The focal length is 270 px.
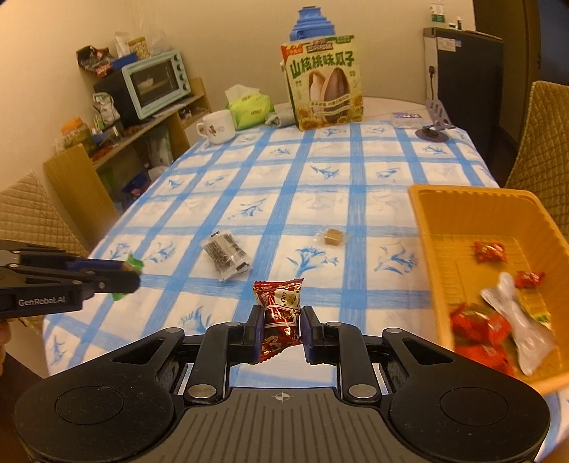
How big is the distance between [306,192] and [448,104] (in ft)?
2.785

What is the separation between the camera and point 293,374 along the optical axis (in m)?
0.239

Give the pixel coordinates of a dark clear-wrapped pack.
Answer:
(226, 255)

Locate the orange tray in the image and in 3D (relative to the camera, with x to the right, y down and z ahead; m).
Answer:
(425,227), at (0.150, -0.005, 0.265)

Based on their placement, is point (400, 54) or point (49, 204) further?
point (400, 54)

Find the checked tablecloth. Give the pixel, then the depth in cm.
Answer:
(320, 199), 45.0 cm

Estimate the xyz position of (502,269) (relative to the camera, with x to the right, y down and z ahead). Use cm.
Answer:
(28.5, 4.5, 27.1)

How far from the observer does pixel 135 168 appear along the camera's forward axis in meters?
1.423

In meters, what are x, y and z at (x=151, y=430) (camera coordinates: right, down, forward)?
(-0.026, 0.038, 0.038)

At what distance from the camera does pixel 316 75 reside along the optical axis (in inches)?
24.08

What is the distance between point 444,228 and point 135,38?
5.199ft

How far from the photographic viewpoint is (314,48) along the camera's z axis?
1.851ft

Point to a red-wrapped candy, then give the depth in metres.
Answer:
[279, 315], 0.133 metres

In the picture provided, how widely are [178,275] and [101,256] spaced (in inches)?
8.72

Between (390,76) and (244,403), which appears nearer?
(244,403)

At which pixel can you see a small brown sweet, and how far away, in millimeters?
(332,238), 361 millimeters

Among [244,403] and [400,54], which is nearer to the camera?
[244,403]

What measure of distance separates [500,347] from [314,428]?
0.265m

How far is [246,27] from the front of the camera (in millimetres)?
1129

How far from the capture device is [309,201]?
0.450m

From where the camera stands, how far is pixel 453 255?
1.008 feet

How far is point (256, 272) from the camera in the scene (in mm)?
351
